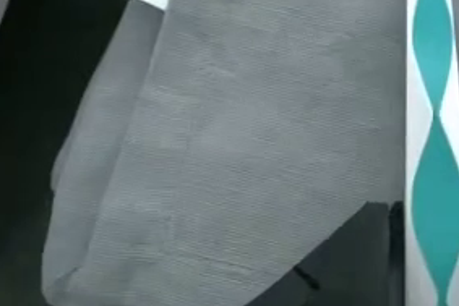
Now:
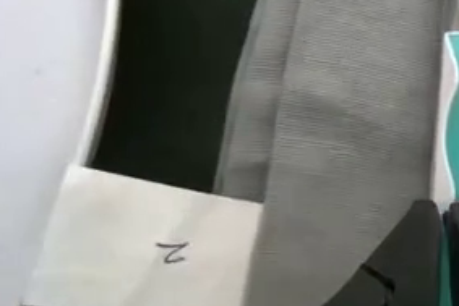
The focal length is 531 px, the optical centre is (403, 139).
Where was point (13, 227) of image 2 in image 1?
out of view
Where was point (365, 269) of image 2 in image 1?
on the gripper
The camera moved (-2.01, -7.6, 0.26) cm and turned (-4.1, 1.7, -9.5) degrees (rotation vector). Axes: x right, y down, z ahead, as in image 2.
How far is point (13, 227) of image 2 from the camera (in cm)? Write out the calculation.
In image 1: out of view, so can't triangulate
Depth ≈ 11.6 cm
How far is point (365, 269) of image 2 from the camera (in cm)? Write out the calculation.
In image 1: it moves with the camera, so can't triangulate
Depth ≈ 7.5 cm
